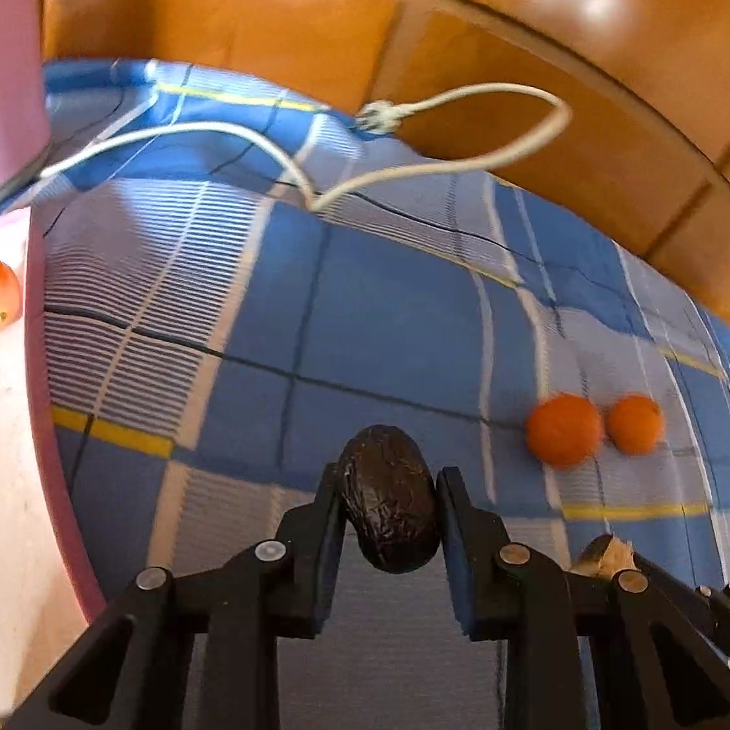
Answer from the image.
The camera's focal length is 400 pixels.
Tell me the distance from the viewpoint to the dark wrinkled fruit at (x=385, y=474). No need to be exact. 10cm
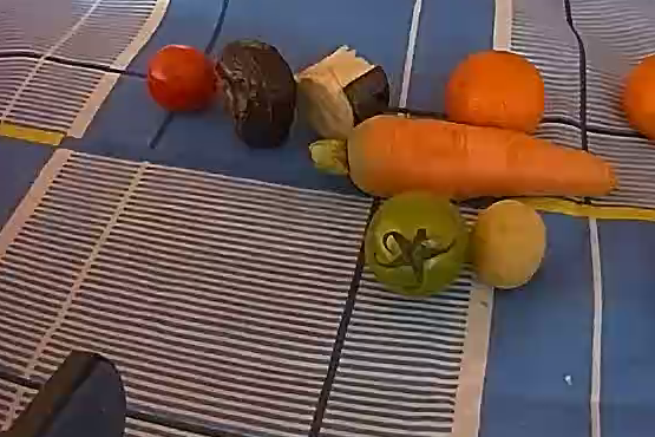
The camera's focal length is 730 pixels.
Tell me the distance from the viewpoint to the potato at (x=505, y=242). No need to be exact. 23cm
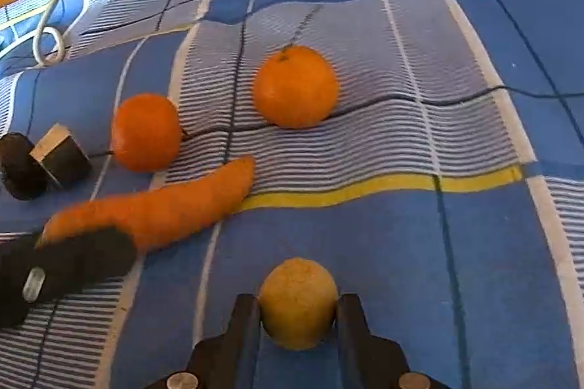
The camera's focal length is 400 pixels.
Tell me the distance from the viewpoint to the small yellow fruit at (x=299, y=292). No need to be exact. 12cm
